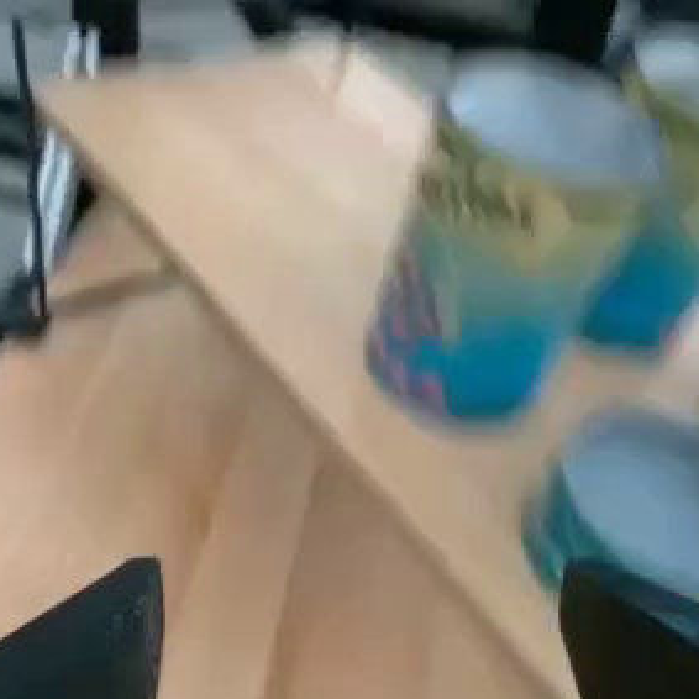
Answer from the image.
the can near x=542, y=169 longest dimension: 4 inches.
